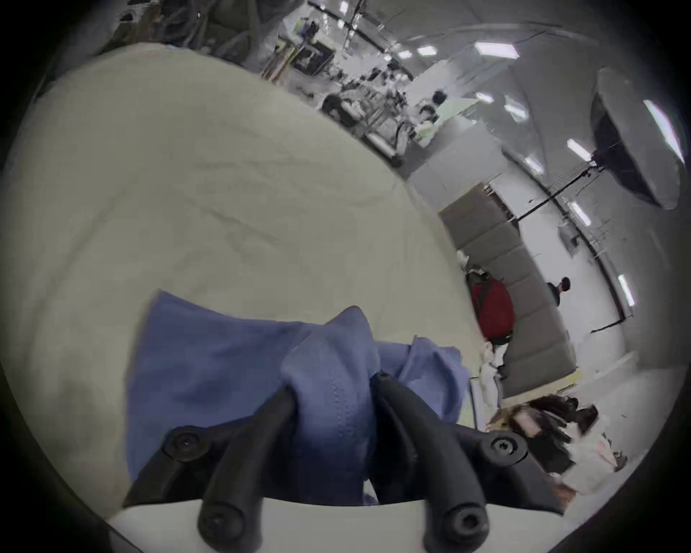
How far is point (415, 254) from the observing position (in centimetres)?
51.8

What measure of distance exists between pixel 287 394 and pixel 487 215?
1.225 meters

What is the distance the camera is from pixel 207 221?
0.170 m

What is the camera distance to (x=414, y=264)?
0.476 meters

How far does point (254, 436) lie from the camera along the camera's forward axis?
0.050 meters

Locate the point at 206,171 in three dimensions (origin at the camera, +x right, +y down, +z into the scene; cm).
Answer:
(-17.0, -12.9, 19.2)

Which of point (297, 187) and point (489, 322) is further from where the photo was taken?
point (489, 322)

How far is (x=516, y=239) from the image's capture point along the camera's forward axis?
765 millimetres

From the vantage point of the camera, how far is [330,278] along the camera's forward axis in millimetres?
253

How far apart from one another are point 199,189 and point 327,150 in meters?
0.401

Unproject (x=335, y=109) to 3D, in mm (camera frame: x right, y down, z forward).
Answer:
(-165, -2771, 2645)

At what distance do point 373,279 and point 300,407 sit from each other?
0.260 m

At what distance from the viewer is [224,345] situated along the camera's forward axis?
129 mm

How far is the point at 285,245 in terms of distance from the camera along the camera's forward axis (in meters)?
0.229

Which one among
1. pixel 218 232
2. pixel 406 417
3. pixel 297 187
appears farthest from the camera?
pixel 297 187

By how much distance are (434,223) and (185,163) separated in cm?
100.0

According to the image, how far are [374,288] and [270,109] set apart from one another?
1.716 ft

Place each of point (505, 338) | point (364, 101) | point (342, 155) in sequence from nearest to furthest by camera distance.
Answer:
point (342, 155)
point (505, 338)
point (364, 101)

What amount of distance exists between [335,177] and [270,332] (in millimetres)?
368

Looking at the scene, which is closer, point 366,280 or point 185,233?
point 185,233

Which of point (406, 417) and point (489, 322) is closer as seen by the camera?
point (406, 417)

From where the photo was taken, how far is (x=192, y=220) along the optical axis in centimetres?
15.8

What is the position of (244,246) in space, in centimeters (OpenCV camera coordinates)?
(-10.2, -3.1, 19.0)
